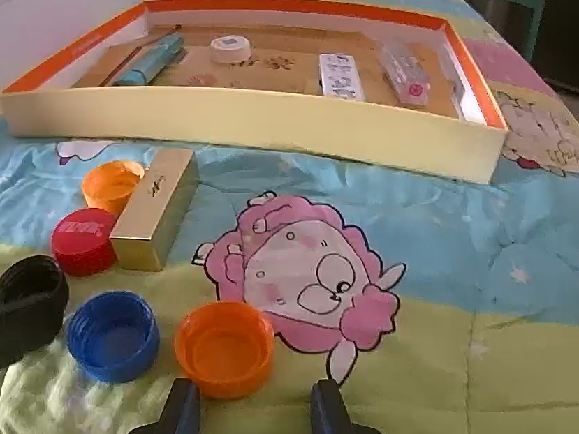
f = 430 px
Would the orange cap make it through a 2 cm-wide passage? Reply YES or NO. NO.
